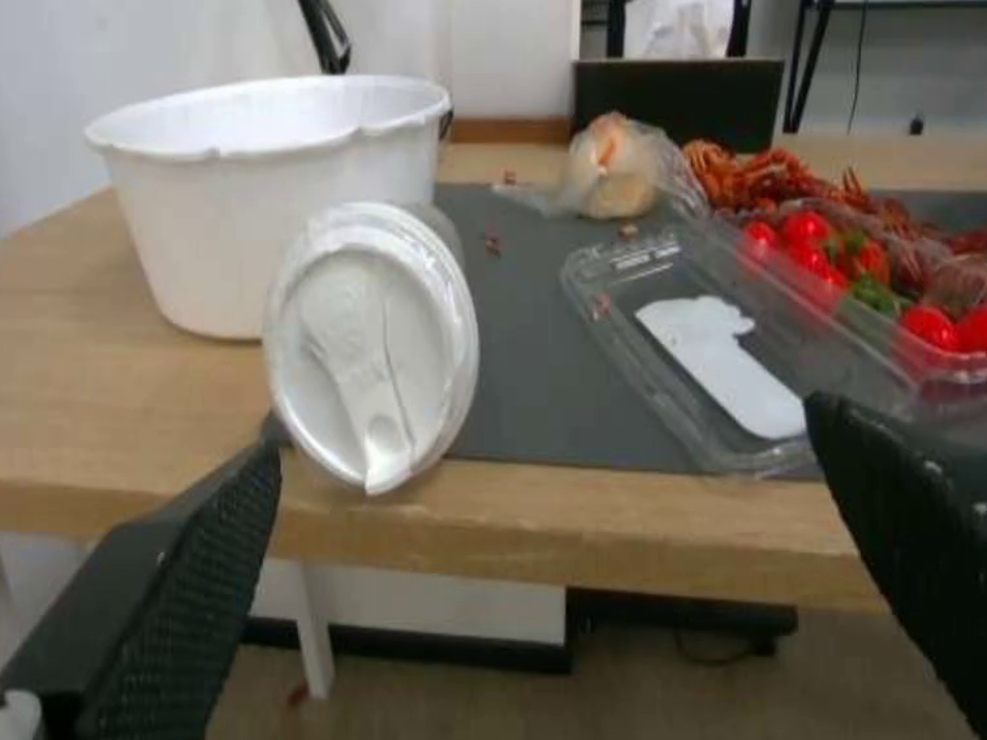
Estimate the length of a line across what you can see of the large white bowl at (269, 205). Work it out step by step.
True size ≈ 18.4 cm
Opposite edges: (132, 233), (433, 173)
Size in the image = √((433 - 132)² + (233 - 173)²) = 307 px
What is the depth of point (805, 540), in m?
0.239
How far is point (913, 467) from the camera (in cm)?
9.0
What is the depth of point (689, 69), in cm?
69.9
